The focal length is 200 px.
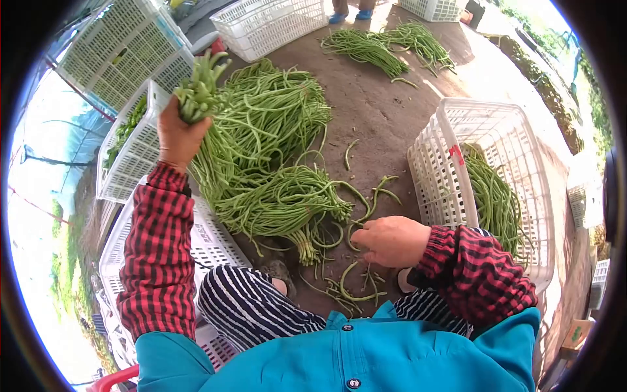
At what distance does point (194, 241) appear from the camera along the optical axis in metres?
0.50

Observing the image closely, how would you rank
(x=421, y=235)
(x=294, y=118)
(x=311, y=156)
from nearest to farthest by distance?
(x=421, y=235)
(x=294, y=118)
(x=311, y=156)

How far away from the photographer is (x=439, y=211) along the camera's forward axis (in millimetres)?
504

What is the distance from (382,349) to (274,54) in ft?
4.06

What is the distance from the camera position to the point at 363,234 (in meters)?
0.28

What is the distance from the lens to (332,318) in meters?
0.39

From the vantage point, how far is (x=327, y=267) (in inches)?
25.84

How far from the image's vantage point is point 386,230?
25.6 cm

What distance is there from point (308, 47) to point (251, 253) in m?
1.05

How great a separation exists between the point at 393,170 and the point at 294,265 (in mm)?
494

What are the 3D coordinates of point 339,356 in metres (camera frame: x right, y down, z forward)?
(0.030, 0.182, 0.176)

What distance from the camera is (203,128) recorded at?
0.24 metres

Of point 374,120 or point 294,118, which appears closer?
point 294,118

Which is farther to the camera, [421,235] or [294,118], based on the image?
[294,118]

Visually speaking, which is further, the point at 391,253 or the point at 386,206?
the point at 386,206

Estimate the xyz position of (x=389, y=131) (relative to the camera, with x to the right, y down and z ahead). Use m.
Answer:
(0.297, -0.260, 0.720)

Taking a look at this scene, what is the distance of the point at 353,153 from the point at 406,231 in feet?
1.74

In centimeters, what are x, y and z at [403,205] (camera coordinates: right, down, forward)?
(31.6, 2.9, 65.6)

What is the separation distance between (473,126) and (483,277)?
57.1cm

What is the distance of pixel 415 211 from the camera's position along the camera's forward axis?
2.120ft

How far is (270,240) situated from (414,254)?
0.55m

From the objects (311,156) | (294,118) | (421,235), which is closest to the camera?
(421,235)

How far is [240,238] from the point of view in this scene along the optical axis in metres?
0.69
